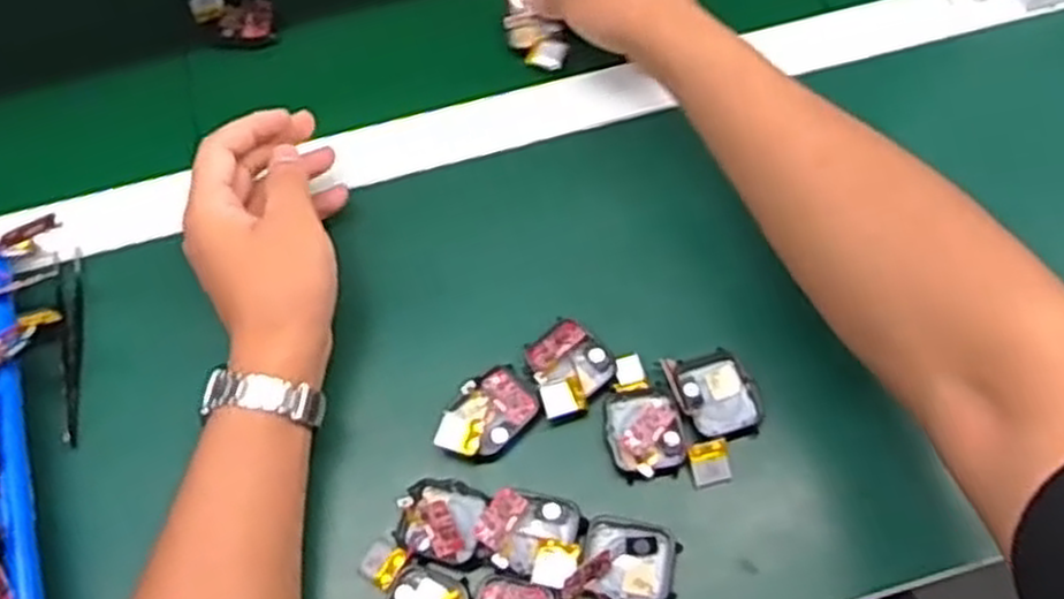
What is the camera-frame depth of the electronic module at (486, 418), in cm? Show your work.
Edges: (446, 452), (522, 377)
Physical size across the view ≈ 5.5 cm
Apparent size = sqrt((522 - 446)^2 + (452 - 377)^2) = 107 px
Focal length ≈ 910 px
Distance from the camera = focal length * physical size / apparent size = 910 * 5.5 / 107 = 46.8 cm
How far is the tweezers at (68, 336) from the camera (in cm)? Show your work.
Edges: (76, 249), (76, 446)
Physical size across the view ≈ 10.8 cm
Apparent size = 446 - 249 = 197 px
Distance from the camera = focal length * physical size / apparent size = 910 * 10.8 / 197 = 49.9 cm
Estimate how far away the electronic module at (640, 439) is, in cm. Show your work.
Edges: (649, 387), (649, 479)
Physical size across the view ≈ 4.7 cm
Apparent size = 479 - 387 = 92 px
Distance from the camera = focal length * physical size / apparent size = 910 * 4.7 / 92 = 46.5 cm
